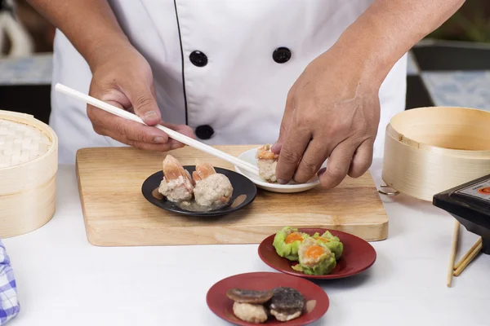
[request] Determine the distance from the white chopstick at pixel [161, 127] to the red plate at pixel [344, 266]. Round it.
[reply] 12 inches
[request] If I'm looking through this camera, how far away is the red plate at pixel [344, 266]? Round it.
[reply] 42 inches
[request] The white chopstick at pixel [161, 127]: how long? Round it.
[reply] 10 inches
